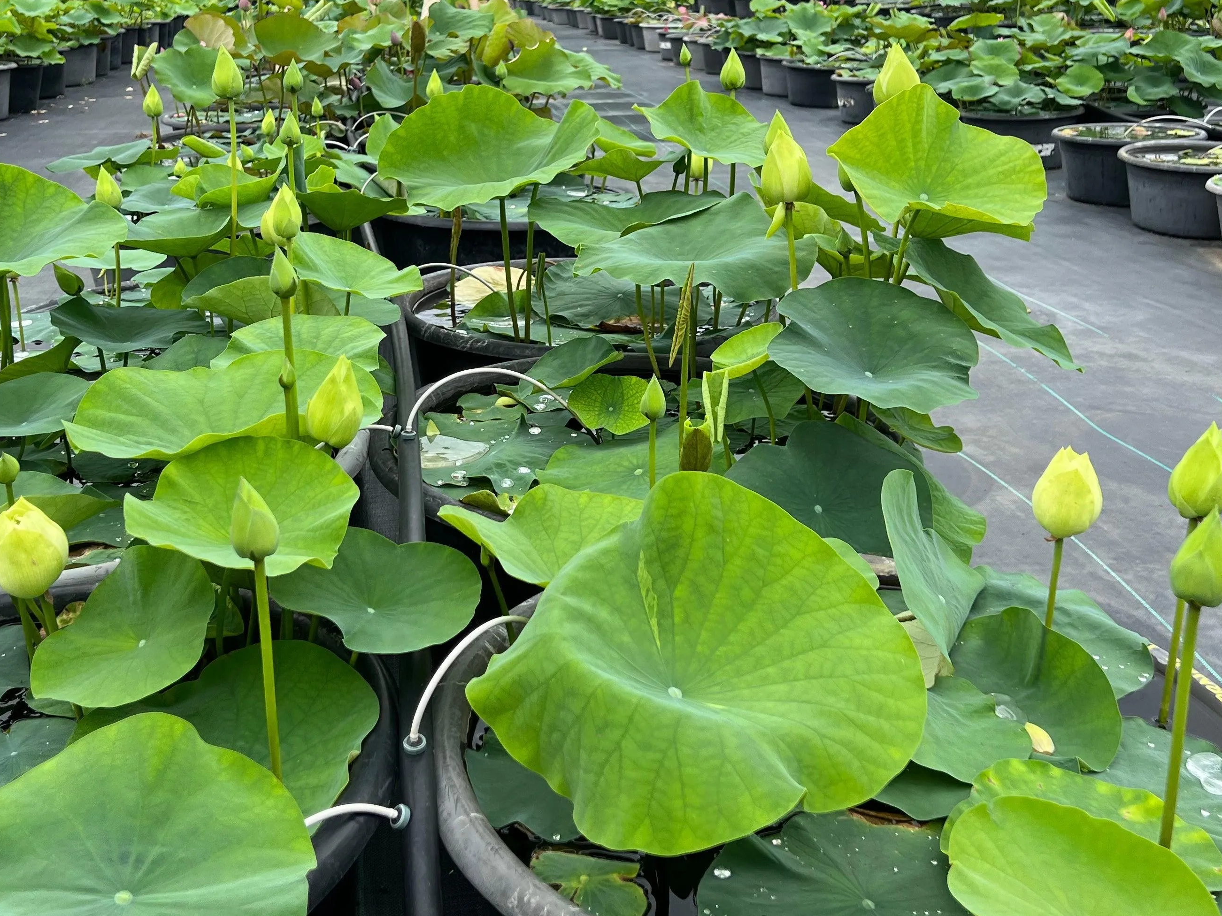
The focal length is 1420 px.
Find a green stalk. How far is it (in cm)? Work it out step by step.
Position in the image: (1179, 724)
Endpoints: (1164, 845), (1195, 605)
Size in pixels = √((1195 − 1164)² + (845 − 605)²) = 242 px
Physical size ≈ 17.0 cm
Distance from the camera = focal length × physical size ÷ size in pixels = 1420 × 17.0 ÷ 242 = 99.8 cm
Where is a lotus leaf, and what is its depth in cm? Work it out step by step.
Position in the image: (706, 677)
Endpoints: (472, 696), (915, 658)
Size in pixels = √((915 − 472)² + (696 − 658)²) = 445 px
Physical size ≈ 33.4 cm
Distance from the camera = focal length × physical size ÷ size in pixels = 1420 × 33.4 ÷ 445 = 106.6 cm
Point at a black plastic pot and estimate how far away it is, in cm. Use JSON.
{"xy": [1174, 189], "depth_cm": 475.4}
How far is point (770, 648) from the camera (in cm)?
111.3
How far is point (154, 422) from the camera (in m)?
1.47
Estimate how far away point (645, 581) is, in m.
1.14
